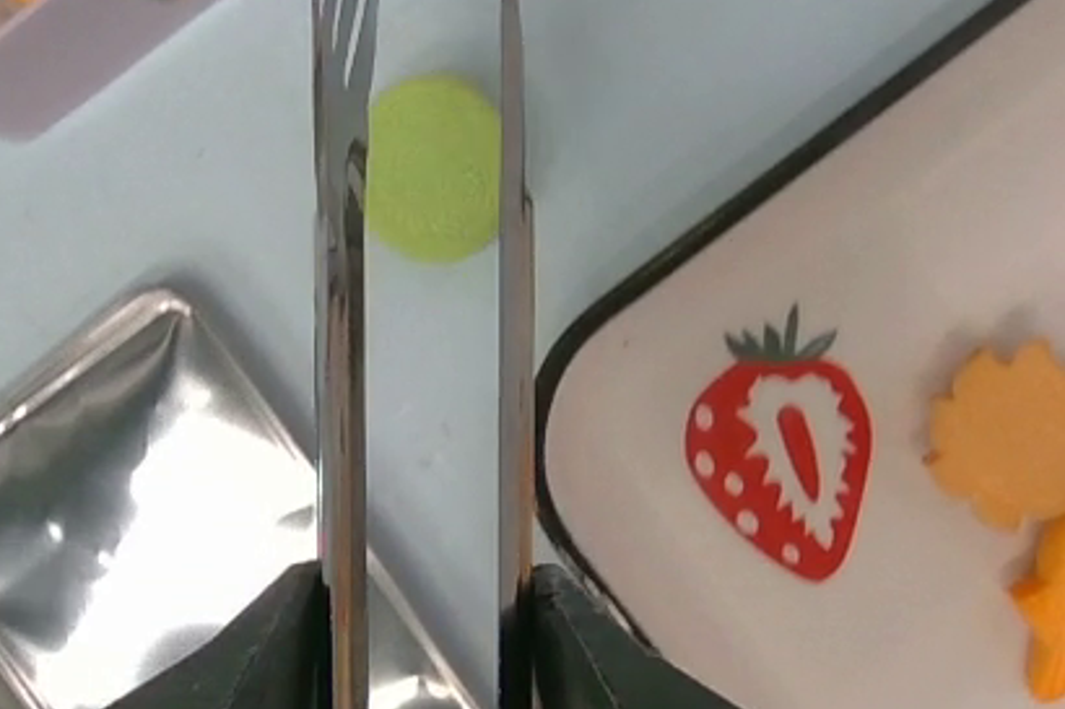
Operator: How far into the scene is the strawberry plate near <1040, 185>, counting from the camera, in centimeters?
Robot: 24.2 centimeters
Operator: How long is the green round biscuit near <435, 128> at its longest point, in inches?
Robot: 1.8 inches
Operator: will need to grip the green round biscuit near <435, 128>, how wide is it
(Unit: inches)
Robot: 1.3 inches
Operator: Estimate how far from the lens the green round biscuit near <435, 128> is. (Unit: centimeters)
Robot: 25.5 centimeters
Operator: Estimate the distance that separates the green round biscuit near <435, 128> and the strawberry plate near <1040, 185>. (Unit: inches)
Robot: 5.8 inches
